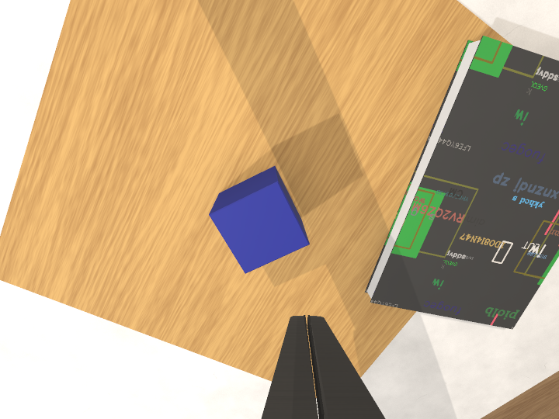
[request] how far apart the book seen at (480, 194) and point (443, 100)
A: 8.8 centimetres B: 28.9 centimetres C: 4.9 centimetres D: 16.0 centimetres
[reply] A: 8.8 centimetres
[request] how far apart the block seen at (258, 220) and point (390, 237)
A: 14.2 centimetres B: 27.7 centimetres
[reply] A: 14.2 centimetres
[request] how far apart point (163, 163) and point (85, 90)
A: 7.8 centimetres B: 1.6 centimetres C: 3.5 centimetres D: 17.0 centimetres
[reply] A: 7.8 centimetres
